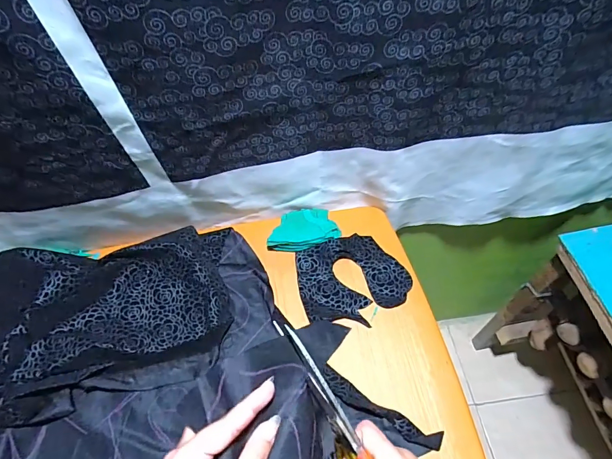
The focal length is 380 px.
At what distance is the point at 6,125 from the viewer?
409 millimetres

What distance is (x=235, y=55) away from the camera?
40.0 cm

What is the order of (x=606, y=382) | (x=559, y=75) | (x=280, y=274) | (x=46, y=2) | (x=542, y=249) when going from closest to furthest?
(x=46, y=2) → (x=559, y=75) → (x=280, y=274) → (x=606, y=382) → (x=542, y=249)

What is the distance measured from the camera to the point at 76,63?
0.366m

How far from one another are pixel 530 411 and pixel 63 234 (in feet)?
4.130

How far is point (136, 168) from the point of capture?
503 mm

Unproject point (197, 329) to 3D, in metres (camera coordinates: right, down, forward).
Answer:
(-0.159, 0.146, 0.548)

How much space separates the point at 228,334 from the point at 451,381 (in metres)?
0.311

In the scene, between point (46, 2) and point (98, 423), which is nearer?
point (46, 2)

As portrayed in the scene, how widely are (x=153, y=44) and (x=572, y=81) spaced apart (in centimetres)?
49.4

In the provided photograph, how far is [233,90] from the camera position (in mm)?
435

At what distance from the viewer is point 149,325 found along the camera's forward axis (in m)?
0.547

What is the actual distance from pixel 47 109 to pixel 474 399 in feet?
4.091

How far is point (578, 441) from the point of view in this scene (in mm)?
1033

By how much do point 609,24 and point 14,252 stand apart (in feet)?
2.694

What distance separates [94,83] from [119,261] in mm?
289

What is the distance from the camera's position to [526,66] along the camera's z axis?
457 millimetres

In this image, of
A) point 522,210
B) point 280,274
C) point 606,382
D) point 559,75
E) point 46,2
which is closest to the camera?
point 46,2

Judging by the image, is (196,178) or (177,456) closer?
(177,456)

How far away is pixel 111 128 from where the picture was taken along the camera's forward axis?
439mm

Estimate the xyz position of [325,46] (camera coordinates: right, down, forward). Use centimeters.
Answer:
(2.2, -20.2, 41.7)

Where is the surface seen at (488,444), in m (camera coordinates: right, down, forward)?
(0.512, 0.605, 1.062)
